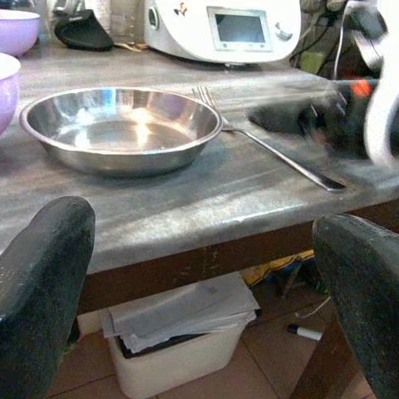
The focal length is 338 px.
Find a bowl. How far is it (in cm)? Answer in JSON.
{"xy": [119, 125], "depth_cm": 30.4}
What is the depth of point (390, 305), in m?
0.066
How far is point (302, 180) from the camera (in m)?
0.258
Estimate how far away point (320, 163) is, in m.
0.281
